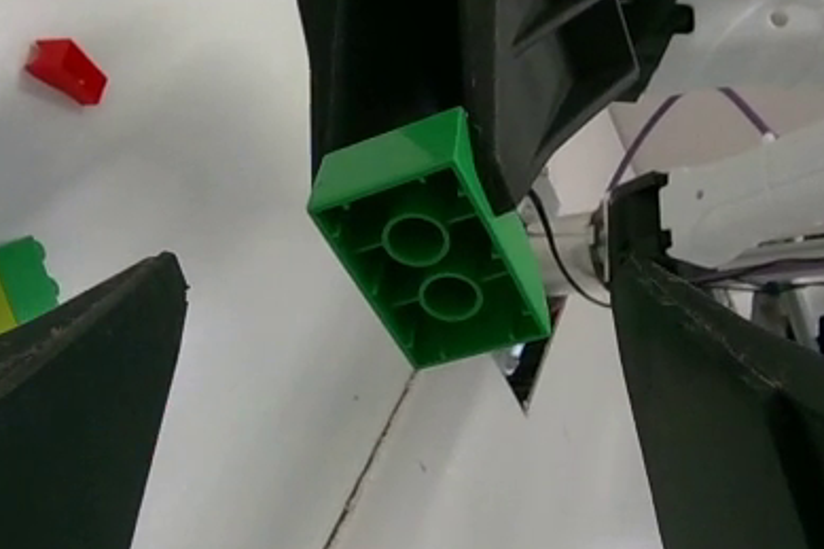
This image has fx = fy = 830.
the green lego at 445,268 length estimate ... 5.0 centimeters
